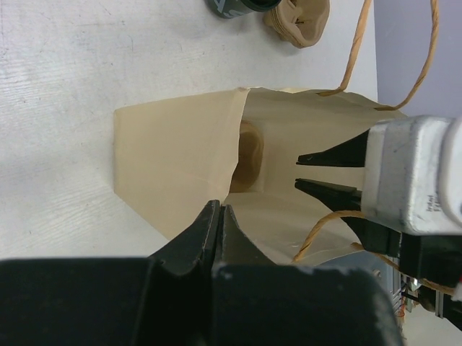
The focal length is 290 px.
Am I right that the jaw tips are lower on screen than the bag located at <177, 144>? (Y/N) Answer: Y.
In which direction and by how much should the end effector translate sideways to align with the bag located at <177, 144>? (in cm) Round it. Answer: Roughly 3 centimetres left for the bag located at <177, 144>.
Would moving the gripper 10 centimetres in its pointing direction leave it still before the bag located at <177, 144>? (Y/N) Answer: N.
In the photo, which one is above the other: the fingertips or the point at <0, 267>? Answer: The fingertips appear above the point at <0, 267> in the photo.
